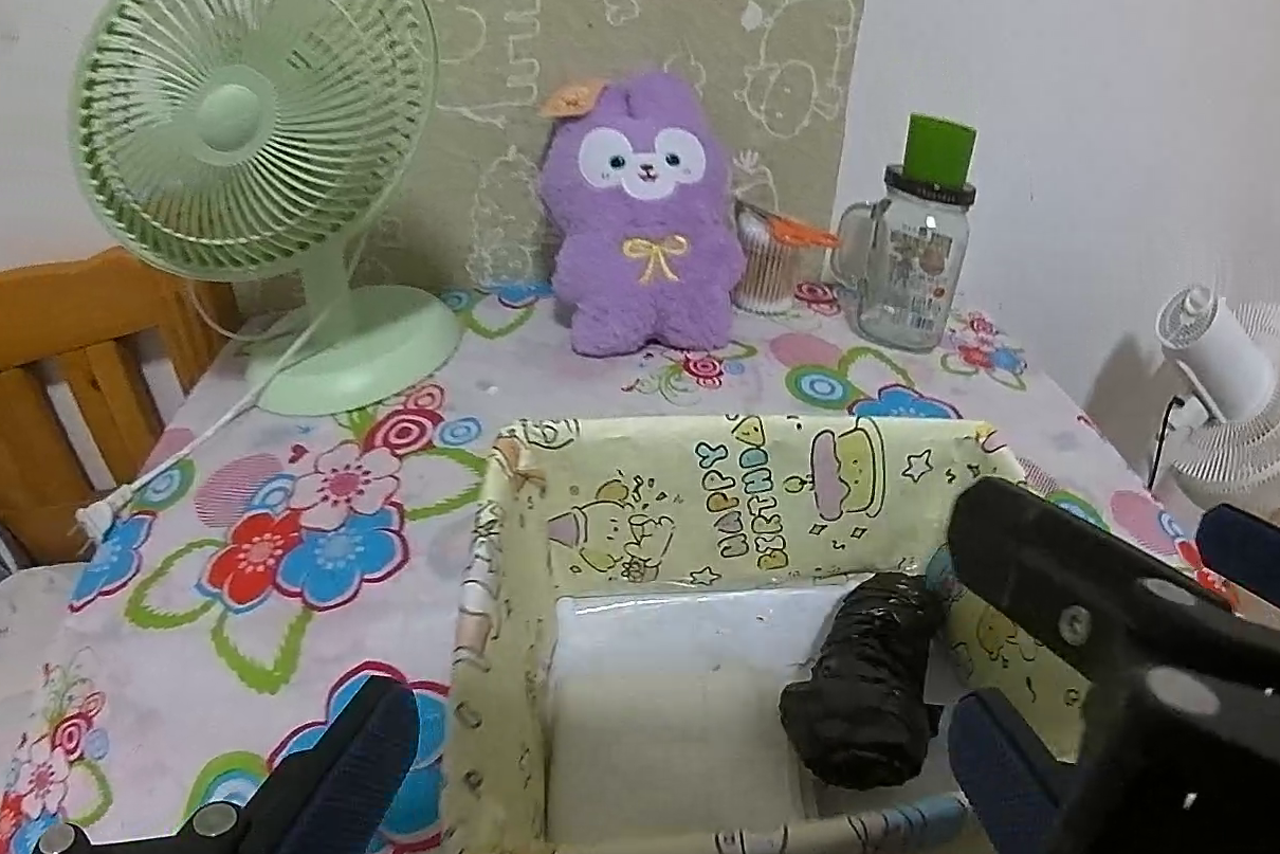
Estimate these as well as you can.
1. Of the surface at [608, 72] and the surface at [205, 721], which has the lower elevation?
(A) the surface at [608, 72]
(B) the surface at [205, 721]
B
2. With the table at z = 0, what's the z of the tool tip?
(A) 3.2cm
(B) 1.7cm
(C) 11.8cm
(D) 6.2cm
C
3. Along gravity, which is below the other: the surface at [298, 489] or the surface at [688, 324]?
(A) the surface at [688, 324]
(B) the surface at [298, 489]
B
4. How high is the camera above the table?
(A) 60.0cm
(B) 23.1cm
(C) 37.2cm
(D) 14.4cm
B
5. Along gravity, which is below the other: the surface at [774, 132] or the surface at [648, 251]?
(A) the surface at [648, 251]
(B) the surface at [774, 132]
A
